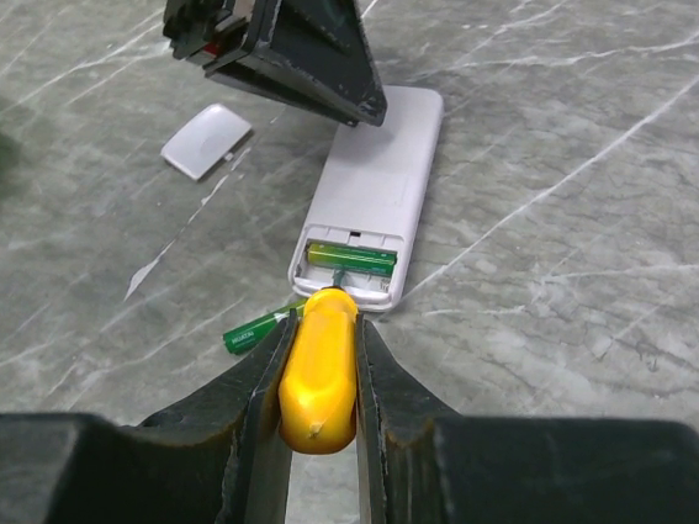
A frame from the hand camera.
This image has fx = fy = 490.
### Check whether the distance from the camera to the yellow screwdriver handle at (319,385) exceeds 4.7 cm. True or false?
True.

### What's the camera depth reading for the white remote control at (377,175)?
Roughly 24.7 cm.

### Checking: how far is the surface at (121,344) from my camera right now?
Roughly 23.7 cm.

